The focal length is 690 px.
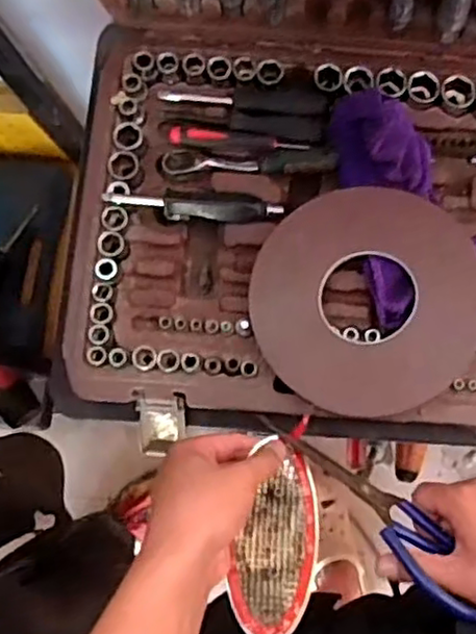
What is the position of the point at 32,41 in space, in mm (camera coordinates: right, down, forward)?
(-225, -307, 788)

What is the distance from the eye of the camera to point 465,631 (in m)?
0.46

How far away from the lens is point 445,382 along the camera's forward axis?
54.9 cm

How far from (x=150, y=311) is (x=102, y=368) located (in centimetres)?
6.1

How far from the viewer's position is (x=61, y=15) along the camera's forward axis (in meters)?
0.73

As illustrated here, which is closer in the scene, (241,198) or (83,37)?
(241,198)

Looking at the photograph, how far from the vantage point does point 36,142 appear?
0.95 m

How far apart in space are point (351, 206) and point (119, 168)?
0.20 meters

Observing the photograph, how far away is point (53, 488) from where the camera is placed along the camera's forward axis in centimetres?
95.7

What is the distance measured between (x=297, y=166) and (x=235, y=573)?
33.0 cm

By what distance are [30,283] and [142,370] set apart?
495 millimetres

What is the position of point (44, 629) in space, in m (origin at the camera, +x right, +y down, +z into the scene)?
(-0.184, 0.301, 0.696)

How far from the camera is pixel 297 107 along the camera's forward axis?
604 millimetres

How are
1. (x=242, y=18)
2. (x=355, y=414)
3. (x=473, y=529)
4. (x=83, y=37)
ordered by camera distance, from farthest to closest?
1. (x=83, y=37)
2. (x=242, y=18)
3. (x=355, y=414)
4. (x=473, y=529)

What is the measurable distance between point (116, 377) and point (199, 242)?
0.14 m

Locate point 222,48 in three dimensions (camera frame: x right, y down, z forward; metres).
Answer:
(-0.013, -0.241, 0.617)

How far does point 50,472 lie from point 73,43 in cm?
54.5

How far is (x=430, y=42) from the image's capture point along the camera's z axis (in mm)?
586

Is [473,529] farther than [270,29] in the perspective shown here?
No

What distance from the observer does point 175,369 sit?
56.0cm

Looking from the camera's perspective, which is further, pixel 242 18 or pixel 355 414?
pixel 242 18

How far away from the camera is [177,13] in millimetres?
608

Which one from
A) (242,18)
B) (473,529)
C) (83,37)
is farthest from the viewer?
(83,37)
